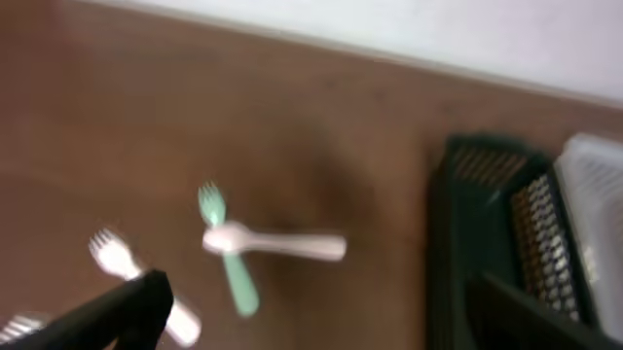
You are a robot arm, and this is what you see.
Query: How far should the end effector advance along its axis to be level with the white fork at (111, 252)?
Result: 0.192 metres
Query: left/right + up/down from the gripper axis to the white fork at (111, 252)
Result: Left 0.216 metres, down 0.148 metres
